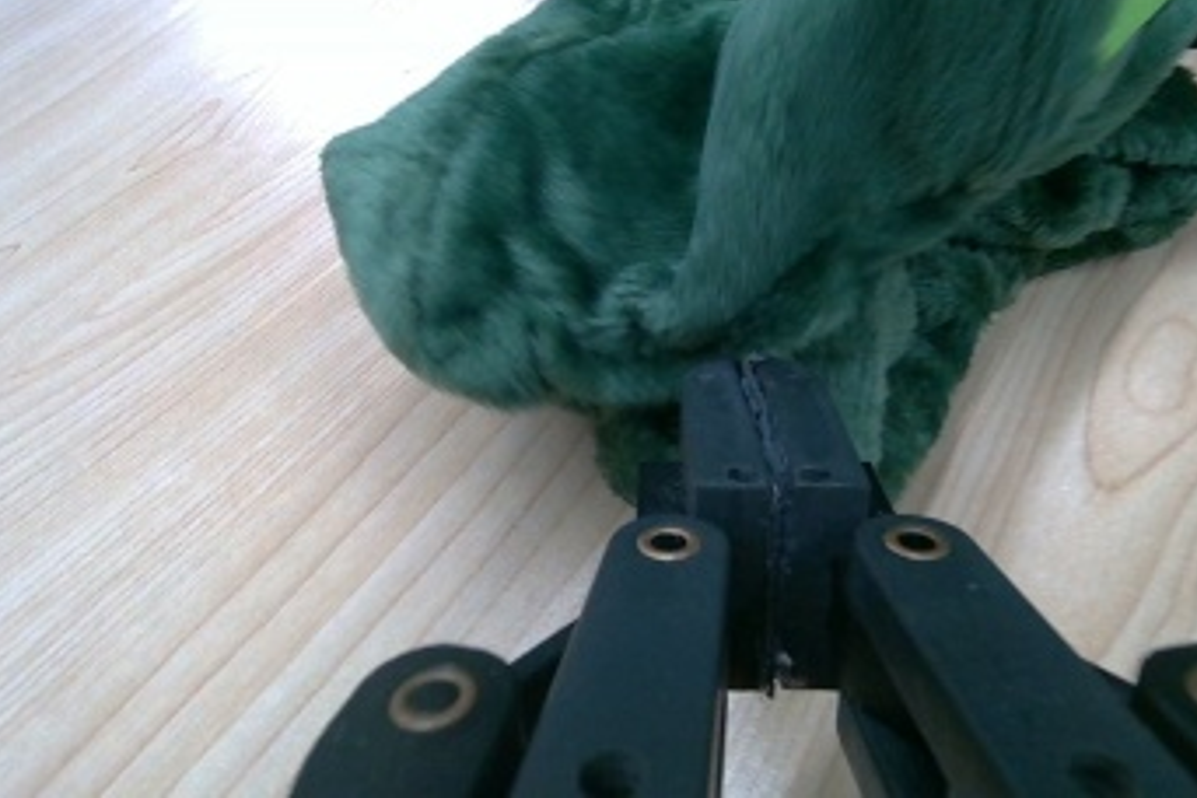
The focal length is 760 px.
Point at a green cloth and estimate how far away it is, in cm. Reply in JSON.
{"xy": [771, 159], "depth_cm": 10.0}
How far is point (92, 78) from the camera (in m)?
0.273
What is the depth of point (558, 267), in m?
0.122
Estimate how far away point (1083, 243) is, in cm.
16.3
